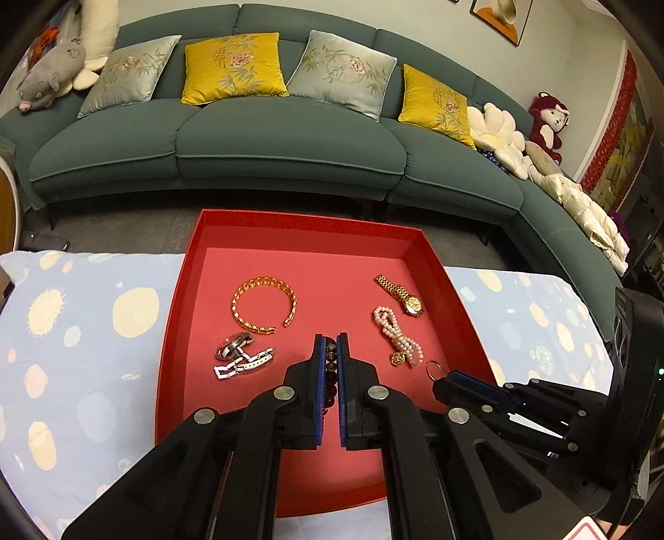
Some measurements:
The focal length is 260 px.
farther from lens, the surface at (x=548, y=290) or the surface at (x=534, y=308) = surface at (x=548, y=290)
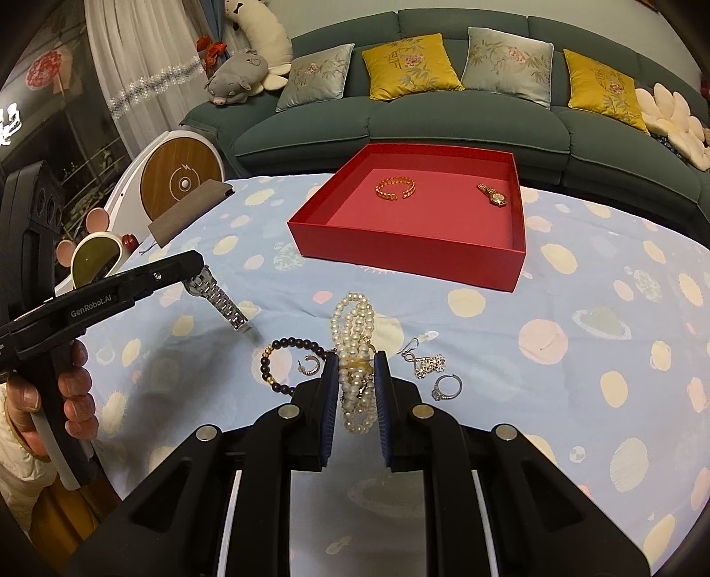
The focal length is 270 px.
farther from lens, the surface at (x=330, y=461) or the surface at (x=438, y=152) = surface at (x=438, y=152)
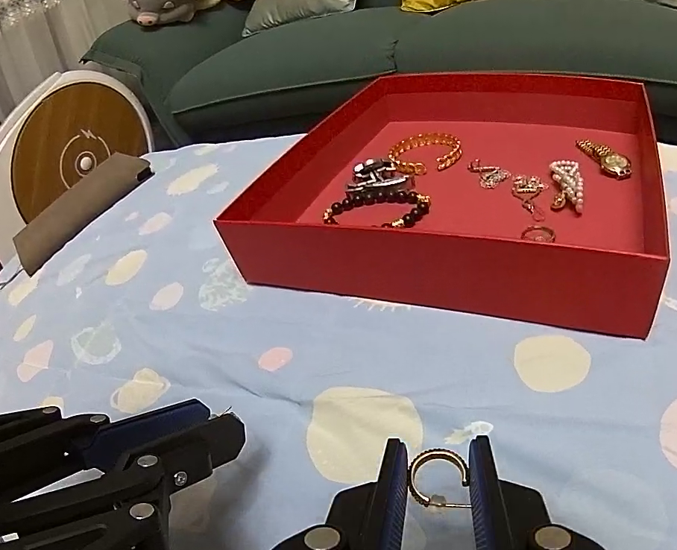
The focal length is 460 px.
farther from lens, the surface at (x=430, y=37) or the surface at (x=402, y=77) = surface at (x=430, y=37)
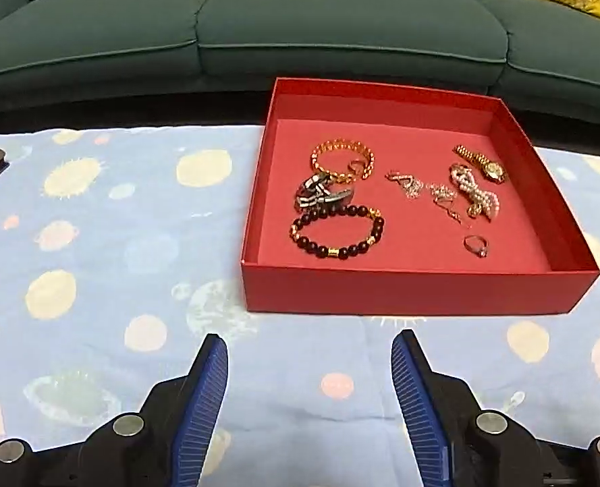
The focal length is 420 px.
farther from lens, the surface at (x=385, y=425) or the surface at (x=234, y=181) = surface at (x=234, y=181)
